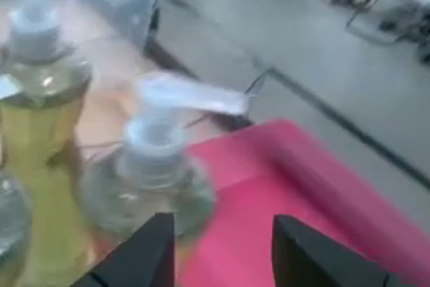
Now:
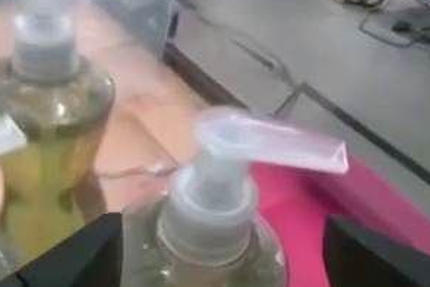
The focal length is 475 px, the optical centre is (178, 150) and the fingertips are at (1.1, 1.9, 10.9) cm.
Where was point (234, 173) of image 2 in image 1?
[170, 118]
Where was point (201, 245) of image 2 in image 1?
[145, 172]
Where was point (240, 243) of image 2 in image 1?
[176, 173]
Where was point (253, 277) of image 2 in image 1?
[187, 198]
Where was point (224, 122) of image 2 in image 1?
[163, 81]
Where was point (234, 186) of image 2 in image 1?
[170, 127]
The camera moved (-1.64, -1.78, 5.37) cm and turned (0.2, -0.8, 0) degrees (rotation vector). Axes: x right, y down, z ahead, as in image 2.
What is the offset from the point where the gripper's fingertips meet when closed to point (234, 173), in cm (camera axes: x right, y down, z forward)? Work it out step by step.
Match in image 1: (170, 118)
Lens distortion: small
Corrected for the turn = (170, 118) rotated by (-0.2, 0.8, 0) degrees = (177, 120)
Parallax in x = 177 − 234 = -57 px
Pixels from centre = 177 − 178 = -1 px
Depth = (focal length × move right − pixels from centre × move ahead) ÷ parallax = (475 × (-1.64) − (-1) × 5.37) ÷ (-57) = (-779 − (-5.37)) ÷ (-57) = -773.63 ÷ (-57) = 13.6 cm
Right of the camera = (x − centre x) × depth ÷ focal length = (234 − 178) × 13.6 ÷ 475 = 1.6 cm
Down from the camera = (y − centre y) × depth ÷ focal length = (173 − 150) × 13.6 ÷ 475 = 0.7 cm
From the fingertips = (right, down, depth) − fingertips = (1.6, 0.7, 13.6) − (1.1, 1.9, 10.9) = (0.5, -1.2, 2.7) cm
Would closing now pinch that exact spot? no
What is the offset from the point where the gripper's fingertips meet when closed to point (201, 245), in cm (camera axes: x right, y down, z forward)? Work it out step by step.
Match in image 1: (145, 172)
Lens distortion: small
Corrected for the turn = (145, 172) rotated by (-0.2, 0.8, 0) degrees = (152, 174)
Parallax in y = 174 − 245 = -71 px
Pixels from centre = 174 − 150 = 24 px
Depth = (focal length × move down − pixels from centre × move ahead) ÷ parallax = (475 × (-1.78) − 24 × 5.37) ÷ (-71) = (-845.5 − 128.88) ÷ (-71) = -974.38 ÷ (-71) = 13.7 cm
Right of the camera = (x − centre x) × depth ÷ focal length = (201 − 178) × 13.7 ÷ 475 = 0.7 cm
Down from the camera = (y − centre y) × depth ÷ focal length = (245 − 150) × 13.7 ÷ 475 = 2.7 cm
From the fingertips = (right, down, depth) − fingertips = (0.7, 2.7, 13.7) − (1.1, 1.9, 10.9) = (-0.4, 0.8, 2.8) cm
Would closing now pinch that exact spot? no
